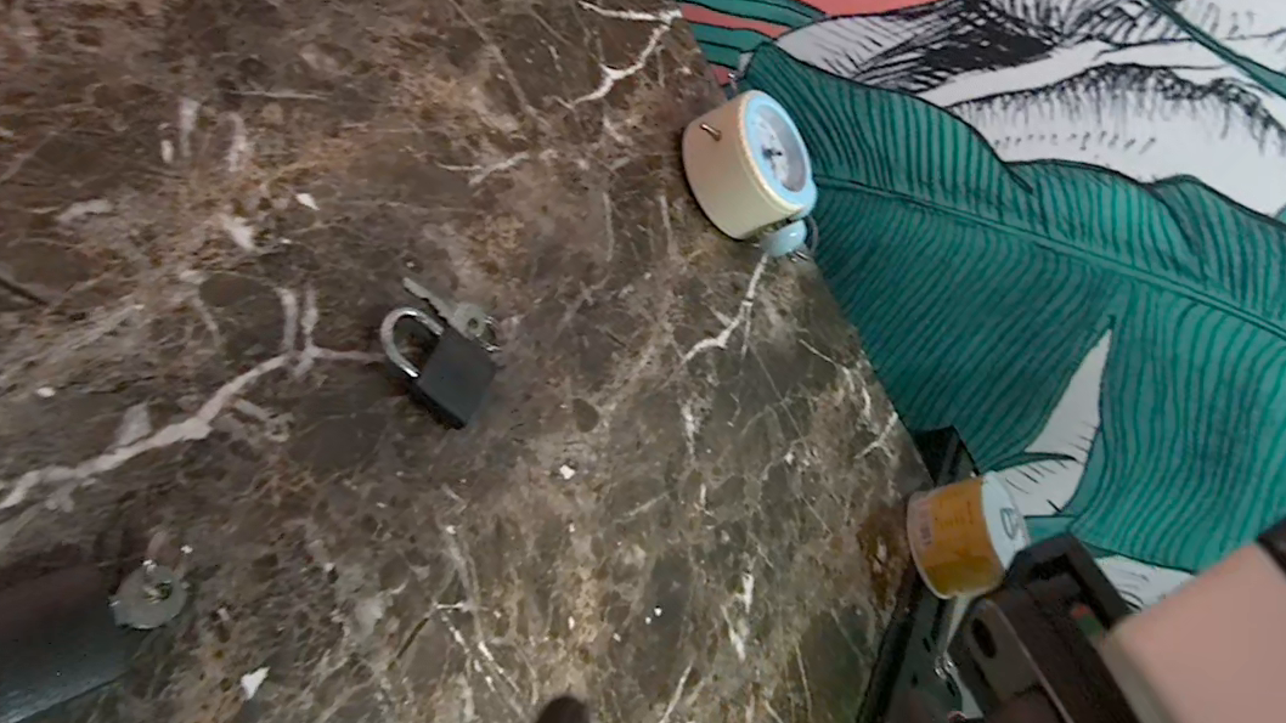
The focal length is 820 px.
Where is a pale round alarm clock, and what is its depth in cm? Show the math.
Pixel: (740, 143)
Edges: (716, 109), (793, 249)
Span in the image = √((793 - 716)² + (249 - 109)²) = 160 px
True span ≈ 10.1 cm
Depth = focal length · true span / span in the image = 820 · 10.1 / 160 = 51.8 cm
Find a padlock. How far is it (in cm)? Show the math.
Pixel: (449, 380)
Edges: (380, 333), (487, 399)
Span in the image = √((487 - 380)² + (399 - 333)²) = 126 px
True span ≈ 5.0 cm
Depth = focal length · true span / span in the image = 820 · 5.0 / 126 = 32.5 cm
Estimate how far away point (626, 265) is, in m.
0.469
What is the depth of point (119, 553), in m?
0.242
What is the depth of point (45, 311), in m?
0.249
